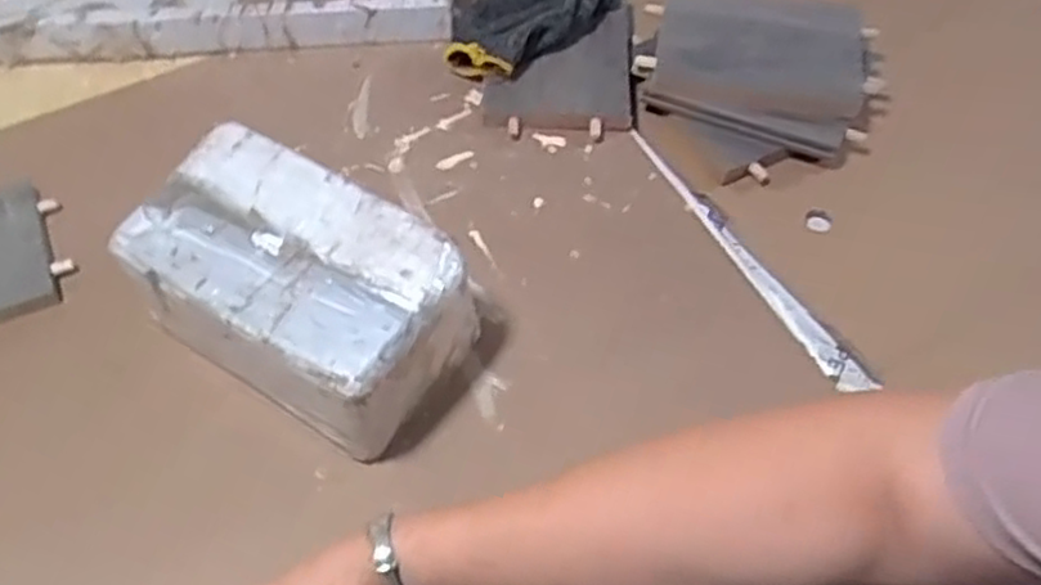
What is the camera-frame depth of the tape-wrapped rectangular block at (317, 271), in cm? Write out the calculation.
Edges: (164, 185), (447, 379)
Actual span across the line of sight ≈ 22.1 cm
Span in pixels = √((447 − 164)² + (379 − 185)²) = 343 px
Focal length ≈ 880 px
Distance from the camera = focal length × actual span ÷ span in pixels = 880 × 22.1 ÷ 343 = 56.7 cm
